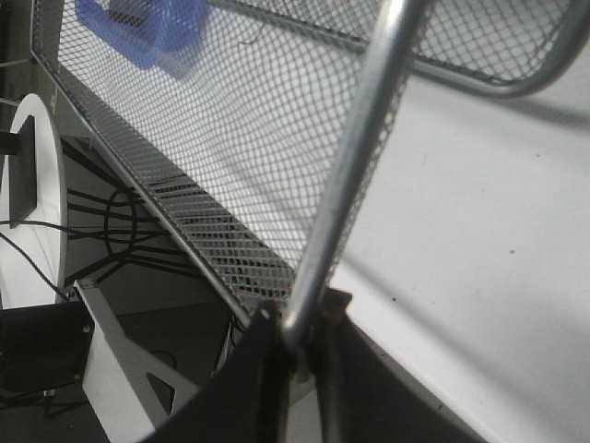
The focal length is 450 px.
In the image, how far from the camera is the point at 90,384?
0.441 meters

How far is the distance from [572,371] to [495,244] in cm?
5.0

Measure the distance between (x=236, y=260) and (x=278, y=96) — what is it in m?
0.112

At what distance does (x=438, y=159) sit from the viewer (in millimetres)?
195

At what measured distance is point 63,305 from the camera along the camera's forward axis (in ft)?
1.405

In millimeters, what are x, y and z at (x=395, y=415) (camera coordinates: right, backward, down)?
(15, -66, 30)

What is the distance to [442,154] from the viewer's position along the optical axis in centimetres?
19.4

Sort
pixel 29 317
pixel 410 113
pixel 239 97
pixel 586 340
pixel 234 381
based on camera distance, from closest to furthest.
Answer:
pixel 234 381, pixel 586 340, pixel 410 113, pixel 239 97, pixel 29 317

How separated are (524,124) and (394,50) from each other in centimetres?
12.1

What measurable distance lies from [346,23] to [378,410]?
209mm

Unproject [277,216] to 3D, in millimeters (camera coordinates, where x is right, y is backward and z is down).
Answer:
(-9, -278, 3)

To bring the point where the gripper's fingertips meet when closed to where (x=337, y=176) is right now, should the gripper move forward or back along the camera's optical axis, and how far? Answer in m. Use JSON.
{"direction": "back", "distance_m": 0.034}

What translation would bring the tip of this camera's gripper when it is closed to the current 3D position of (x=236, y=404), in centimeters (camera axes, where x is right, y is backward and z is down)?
(-1.2, 4.5, -0.2)

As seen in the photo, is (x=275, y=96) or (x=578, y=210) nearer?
(x=578, y=210)

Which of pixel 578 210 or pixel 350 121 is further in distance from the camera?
pixel 578 210

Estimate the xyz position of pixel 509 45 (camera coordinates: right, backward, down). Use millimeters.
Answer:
(82, -173, -62)

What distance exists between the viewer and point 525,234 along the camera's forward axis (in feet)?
0.555

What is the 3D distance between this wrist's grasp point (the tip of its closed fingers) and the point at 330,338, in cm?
2.6

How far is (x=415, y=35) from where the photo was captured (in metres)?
0.071

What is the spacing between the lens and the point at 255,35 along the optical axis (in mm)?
295

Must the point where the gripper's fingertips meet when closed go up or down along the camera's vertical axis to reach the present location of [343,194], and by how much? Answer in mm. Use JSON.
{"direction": "up", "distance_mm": 35}

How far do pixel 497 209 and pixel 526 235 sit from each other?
1.4 cm

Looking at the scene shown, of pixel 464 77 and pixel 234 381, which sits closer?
pixel 234 381

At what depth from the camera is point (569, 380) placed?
0.521 ft

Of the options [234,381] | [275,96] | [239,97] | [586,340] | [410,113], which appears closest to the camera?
[234,381]

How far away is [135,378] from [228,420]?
0.364 meters

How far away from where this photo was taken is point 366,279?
22.5cm
